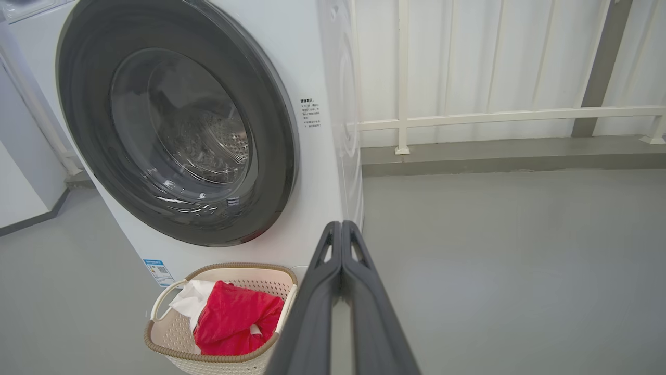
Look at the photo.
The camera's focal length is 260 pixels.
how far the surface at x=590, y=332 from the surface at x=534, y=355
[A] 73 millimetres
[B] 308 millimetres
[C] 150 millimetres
[C]
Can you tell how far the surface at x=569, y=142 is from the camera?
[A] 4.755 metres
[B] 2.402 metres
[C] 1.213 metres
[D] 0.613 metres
[C]
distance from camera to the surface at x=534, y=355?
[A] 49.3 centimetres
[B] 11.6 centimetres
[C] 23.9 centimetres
[A]
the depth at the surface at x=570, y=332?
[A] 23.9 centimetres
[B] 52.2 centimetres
[B]
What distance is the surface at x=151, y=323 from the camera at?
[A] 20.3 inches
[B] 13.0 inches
[A]
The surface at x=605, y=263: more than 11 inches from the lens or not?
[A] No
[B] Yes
[B]
